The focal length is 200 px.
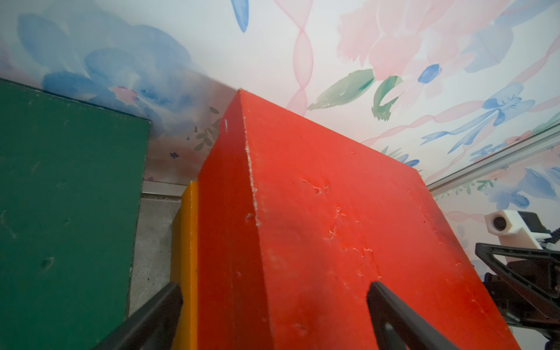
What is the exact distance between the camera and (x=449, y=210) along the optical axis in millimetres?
601

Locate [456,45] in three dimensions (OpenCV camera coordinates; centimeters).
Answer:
(21.5, -14.9, 23.4)

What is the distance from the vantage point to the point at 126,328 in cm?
6.5

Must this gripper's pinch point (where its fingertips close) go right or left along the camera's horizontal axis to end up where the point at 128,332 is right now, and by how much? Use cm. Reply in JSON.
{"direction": "left", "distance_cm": 4.8}

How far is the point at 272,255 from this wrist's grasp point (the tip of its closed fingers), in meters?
0.015

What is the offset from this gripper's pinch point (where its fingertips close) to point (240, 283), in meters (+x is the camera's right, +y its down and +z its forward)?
(-0.020, 0.003, 0.012)

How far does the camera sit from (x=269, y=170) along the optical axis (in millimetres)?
123

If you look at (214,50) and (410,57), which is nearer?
(214,50)

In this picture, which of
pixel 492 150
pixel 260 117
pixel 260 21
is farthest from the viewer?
pixel 492 150

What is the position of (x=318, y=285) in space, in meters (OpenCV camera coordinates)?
(0.022, 0.053, 0.103)

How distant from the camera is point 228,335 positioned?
0.111 m

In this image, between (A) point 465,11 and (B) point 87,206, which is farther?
(A) point 465,11

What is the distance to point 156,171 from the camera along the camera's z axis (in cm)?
30.3

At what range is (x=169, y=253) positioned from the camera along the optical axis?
0.273 meters

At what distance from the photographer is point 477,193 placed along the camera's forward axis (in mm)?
552

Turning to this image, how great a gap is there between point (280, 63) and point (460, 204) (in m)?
0.684

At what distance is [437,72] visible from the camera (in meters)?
0.261

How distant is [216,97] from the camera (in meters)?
0.227

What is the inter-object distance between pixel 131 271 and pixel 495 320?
0.378 meters

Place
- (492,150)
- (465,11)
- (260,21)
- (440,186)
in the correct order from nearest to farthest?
(260,21), (465,11), (492,150), (440,186)

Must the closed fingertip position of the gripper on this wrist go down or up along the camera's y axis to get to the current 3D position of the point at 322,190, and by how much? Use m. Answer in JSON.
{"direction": "up", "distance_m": 0.042}

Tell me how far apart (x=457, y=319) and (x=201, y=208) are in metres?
0.250

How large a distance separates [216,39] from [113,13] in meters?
0.076

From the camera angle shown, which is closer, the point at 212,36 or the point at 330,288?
the point at 330,288

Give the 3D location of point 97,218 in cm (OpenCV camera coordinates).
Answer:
(-14.3, 3.0, 15.7)

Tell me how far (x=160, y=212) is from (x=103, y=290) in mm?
160

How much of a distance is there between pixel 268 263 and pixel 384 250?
0.111 m
